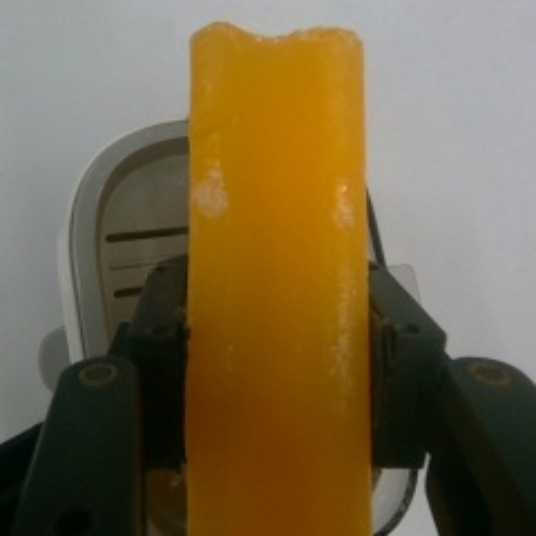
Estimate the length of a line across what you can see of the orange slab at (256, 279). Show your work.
Real size ≈ 3.0 cm
Opposite edges: (188, 279), (367, 279)
Apparent size = 367 - 188 = 179 px
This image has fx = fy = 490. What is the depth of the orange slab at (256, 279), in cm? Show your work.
Depth = focal length · real size / apparent size = 490 · 3.0 / 179 = 8.2 cm
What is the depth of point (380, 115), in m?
0.193
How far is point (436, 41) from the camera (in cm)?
19.7
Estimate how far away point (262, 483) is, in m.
0.079
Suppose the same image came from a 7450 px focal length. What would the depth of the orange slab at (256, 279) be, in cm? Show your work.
Depth = focal length · real size / apparent size = 7450 · 3.0 / 179 = 124.9 cm
